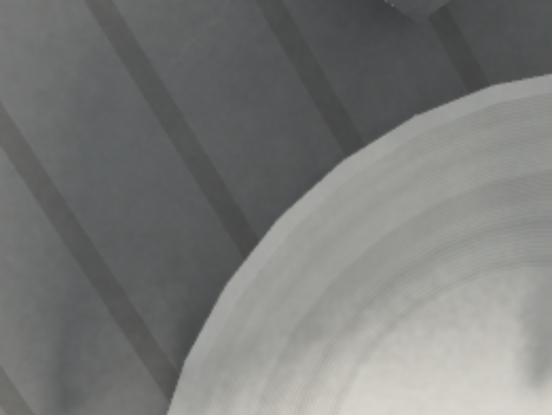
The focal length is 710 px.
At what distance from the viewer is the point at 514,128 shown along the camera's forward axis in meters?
0.129

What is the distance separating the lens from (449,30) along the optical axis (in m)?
0.150

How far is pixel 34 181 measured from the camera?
135mm

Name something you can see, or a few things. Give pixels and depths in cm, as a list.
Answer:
- plate [460, 407]: 14.5 cm

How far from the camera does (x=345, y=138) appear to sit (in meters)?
0.146

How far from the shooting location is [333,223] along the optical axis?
0.404 ft

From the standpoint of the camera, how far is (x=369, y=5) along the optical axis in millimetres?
147

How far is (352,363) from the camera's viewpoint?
0.140 m

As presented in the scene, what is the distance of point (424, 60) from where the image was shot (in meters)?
0.149
